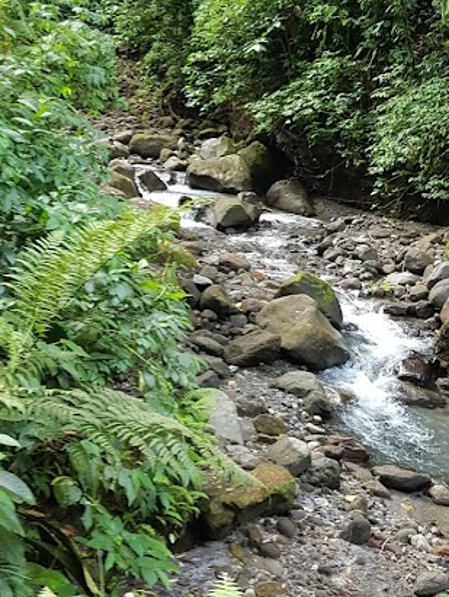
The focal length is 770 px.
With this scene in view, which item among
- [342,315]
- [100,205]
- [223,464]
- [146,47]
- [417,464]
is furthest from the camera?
[146,47]

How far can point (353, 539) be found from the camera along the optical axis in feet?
11.7

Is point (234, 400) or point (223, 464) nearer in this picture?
point (223, 464)

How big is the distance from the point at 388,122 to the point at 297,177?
5.81 ft

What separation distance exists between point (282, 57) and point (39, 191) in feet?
25.1

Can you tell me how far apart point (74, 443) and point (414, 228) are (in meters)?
6.45

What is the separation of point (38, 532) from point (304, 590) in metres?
1.36

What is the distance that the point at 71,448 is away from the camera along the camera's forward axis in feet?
7.00

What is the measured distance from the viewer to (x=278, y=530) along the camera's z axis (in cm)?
345

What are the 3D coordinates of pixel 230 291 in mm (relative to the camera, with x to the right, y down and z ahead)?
(50, -67, 6245)

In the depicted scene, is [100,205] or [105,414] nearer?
[105,414]

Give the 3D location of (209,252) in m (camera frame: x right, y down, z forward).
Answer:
(-0.13, -0.44, 7.04)

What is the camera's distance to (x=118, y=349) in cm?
261

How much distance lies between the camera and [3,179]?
274 cm

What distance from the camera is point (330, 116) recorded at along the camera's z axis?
29.2ft

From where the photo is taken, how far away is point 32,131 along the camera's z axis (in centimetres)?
319

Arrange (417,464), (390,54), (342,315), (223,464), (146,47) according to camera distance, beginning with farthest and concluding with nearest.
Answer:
(146,47), (390,54), (342,315), (417,464), (223,464)

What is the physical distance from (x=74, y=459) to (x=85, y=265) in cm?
64

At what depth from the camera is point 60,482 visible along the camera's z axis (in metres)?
2.13

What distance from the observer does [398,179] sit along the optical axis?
27.3 feet

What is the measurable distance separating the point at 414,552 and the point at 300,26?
786cm

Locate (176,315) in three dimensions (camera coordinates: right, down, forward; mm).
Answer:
(-176, 60, 2854)

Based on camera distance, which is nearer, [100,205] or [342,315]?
[100,205]
